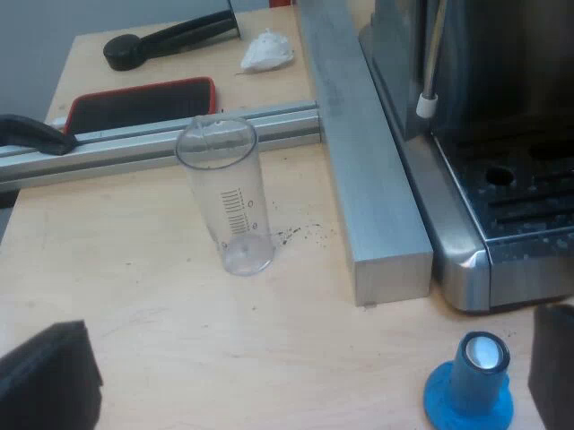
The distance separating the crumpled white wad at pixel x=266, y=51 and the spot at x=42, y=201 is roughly 27.0 cm.
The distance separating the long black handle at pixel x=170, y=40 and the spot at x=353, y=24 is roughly 21.4 cm.
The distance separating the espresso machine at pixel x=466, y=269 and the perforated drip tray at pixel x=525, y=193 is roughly 7.2 cm.
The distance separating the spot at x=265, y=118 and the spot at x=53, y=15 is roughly 43.9 cm.
